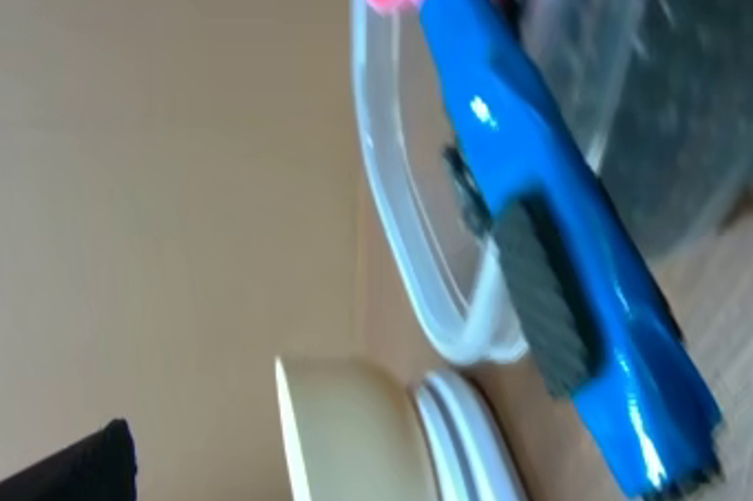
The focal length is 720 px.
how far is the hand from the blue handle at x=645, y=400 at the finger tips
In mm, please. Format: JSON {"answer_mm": 38}
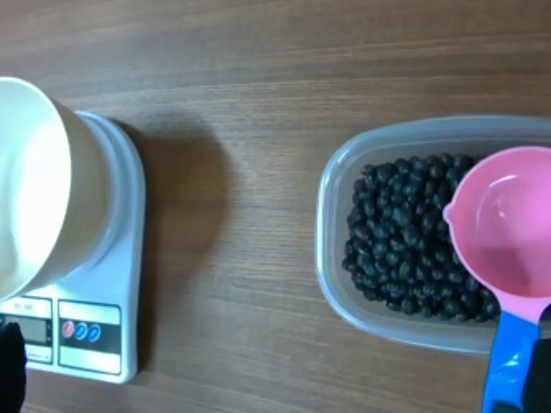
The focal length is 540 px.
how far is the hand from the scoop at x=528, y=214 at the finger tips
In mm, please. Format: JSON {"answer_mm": 224}
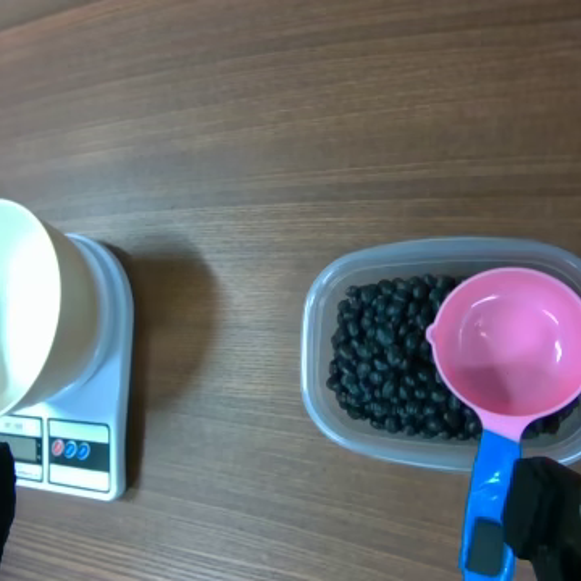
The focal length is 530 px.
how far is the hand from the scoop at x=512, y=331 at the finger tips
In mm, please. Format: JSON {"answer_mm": 223}
